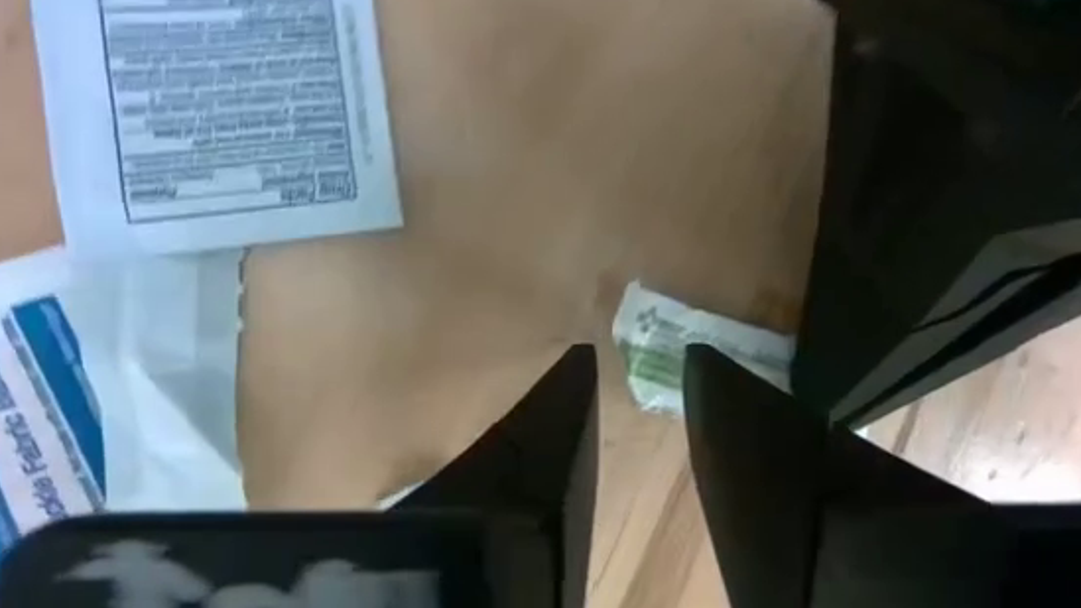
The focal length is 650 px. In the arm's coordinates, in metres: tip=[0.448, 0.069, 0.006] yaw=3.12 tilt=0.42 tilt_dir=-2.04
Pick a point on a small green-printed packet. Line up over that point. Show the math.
Small green-printed packet: at (674, 349)
Where the gripper would land: (634, 370)
Offset right in the picture ~ 0.008 m
Offset up in the picture ~ 0.004 m
Picture right, in the arm's axes = (cos(yaw), sin(yaw)) = (cos(3.12), sin(3.12)) = (-1.000, 0.022)
Picture up, in the arm's axes = (-sin(yaw), cos(yaw)) = (-0.022, -1.000)
Move = offset right * picture right + offset up * picture up = 0.008 * (-1.000, 0.022) + 0.004 * (-0.022, -1.000) = (-0.008, -0.004) m
Target = tip + move = (0.448, 0.069) + (-0.008, -0.004) = (0.440, 0.065) m
Length of the move = sqrt((-0.008)**2 + (-0.004)**2) = 0.009 m
Lined up to begin with (within 0.02 m)? 0.009 < 0.02, so yes
